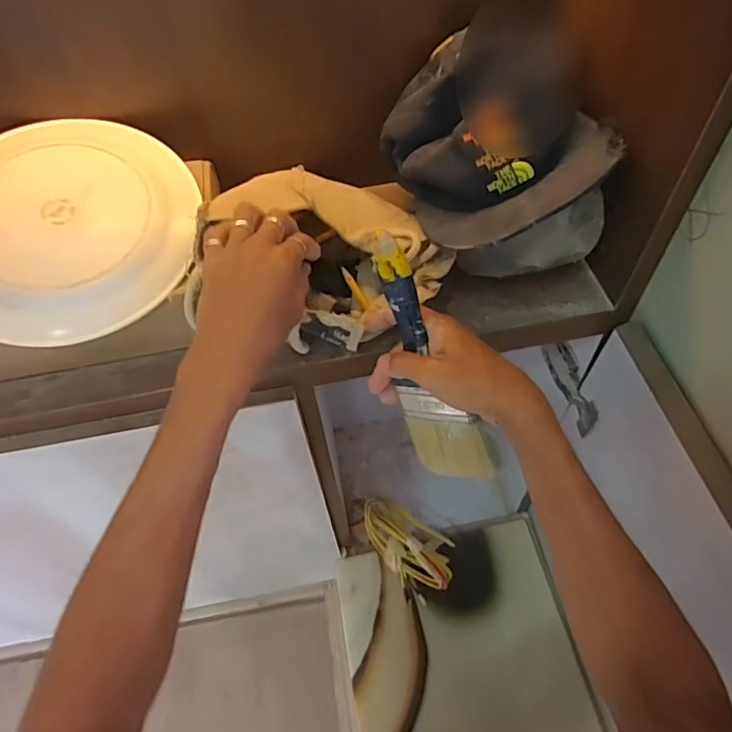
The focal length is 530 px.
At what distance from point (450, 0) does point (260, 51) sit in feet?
0.634

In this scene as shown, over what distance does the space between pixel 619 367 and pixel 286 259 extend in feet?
1.130

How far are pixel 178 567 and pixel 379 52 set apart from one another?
1.644 ft

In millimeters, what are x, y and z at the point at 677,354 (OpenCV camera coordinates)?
(275, -11, 469)

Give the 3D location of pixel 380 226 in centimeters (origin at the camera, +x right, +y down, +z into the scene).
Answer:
(1.5, -13.7, 50.9)

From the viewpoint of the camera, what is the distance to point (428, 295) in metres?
0.480

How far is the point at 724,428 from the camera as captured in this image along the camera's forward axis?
17.02 inches

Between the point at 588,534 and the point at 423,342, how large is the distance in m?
0.181

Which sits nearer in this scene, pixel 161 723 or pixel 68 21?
pixel 68 21

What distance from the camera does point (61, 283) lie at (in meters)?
0.448

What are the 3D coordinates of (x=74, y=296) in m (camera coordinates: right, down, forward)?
(-0.246, -0.060, 0.449)

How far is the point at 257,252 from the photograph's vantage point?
0.389m

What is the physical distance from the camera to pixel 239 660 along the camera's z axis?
1.012 meters

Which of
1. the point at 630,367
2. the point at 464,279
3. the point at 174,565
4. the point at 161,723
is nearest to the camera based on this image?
the point at 174,565

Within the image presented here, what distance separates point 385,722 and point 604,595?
0.608 meters

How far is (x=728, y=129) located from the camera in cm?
36.5

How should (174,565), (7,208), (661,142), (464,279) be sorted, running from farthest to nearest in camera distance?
(464,279) > (7,208) > (661,142) > (174,565)

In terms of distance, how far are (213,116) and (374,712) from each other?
0.852 metres

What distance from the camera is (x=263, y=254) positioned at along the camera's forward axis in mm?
390

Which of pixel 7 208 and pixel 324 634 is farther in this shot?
pixel 324 634

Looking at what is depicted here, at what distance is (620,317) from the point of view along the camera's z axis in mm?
524

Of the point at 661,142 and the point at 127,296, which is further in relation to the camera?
the point at 127,296

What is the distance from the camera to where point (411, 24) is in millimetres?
509
